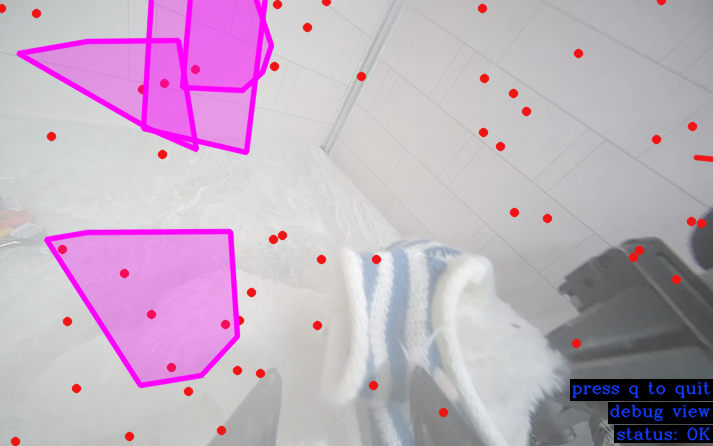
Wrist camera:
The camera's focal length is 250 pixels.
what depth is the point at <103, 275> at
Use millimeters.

roughly 292 millimeters

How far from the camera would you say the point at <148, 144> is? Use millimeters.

roughly 464 millimeters

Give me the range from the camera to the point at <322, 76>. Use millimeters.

roughly 705 millimeters

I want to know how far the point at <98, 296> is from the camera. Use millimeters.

roughly 278 millimeters

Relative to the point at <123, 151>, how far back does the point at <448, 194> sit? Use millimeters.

roughly 278 millimeters

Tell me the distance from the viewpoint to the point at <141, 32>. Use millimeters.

roughly 417 millimeters

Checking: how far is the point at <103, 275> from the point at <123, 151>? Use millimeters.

roughly 243 millimeters

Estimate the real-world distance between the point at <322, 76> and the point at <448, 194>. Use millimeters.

roughly 477 millimeters

